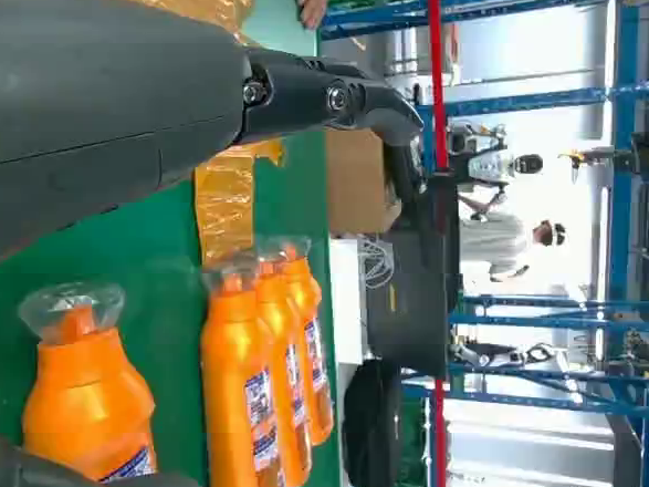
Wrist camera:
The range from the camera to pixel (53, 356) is 0.26 m.
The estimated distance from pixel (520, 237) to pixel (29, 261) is 3.16 m.
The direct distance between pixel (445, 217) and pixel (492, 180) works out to 2.33 m.
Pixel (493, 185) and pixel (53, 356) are 3.64 m apart.
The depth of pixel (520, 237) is 3.10 m.
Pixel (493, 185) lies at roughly 3.58 m from the camera.
